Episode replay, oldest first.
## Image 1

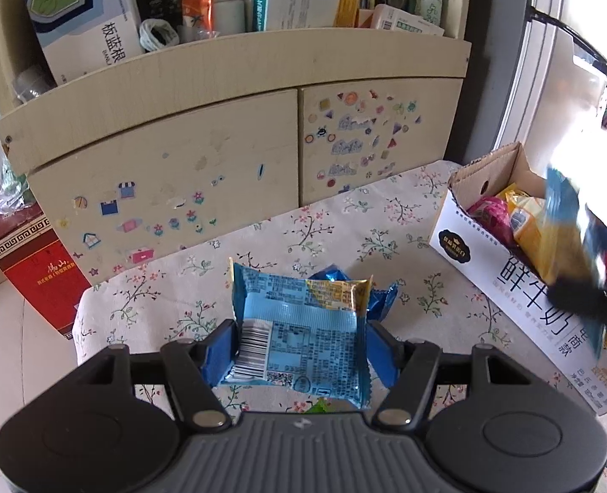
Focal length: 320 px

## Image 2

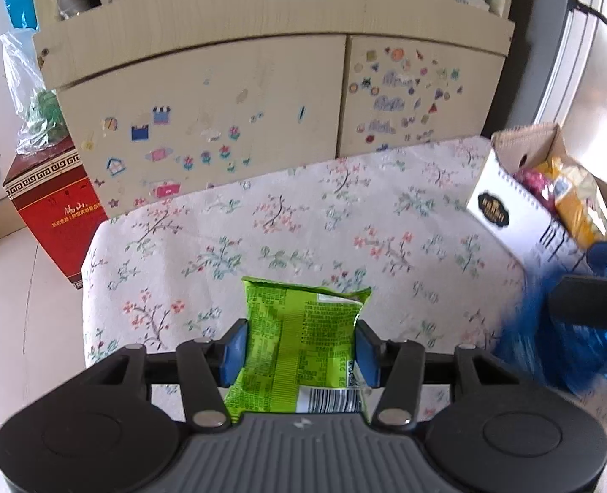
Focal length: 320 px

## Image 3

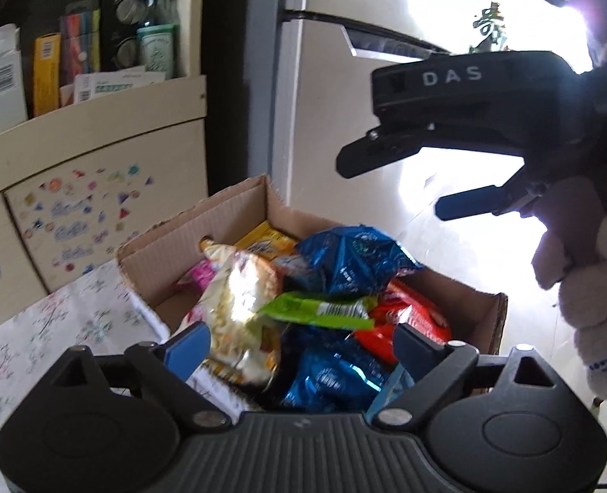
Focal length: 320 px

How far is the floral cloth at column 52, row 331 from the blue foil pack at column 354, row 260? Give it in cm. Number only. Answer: 32.2
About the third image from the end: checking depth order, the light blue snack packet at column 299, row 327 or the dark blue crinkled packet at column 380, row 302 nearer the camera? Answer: light blue snack packet
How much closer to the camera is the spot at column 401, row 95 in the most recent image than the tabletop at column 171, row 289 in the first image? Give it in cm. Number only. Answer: 19.4
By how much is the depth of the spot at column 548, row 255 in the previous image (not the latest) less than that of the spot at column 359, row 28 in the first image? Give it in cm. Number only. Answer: 4.3
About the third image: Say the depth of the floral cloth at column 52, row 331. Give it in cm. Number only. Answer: 25.3
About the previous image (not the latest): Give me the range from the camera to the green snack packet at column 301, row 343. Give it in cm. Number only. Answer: 13.8
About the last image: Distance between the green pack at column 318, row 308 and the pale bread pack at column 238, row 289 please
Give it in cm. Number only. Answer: 5.4
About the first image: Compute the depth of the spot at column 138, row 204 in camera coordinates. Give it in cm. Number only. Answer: 26.4
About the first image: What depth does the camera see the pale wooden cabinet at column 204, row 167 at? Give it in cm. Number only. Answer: 27.7
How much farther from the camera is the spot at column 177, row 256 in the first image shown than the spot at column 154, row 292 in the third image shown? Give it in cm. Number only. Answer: 4.6
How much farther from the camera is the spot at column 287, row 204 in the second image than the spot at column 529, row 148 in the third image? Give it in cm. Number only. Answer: 20.8
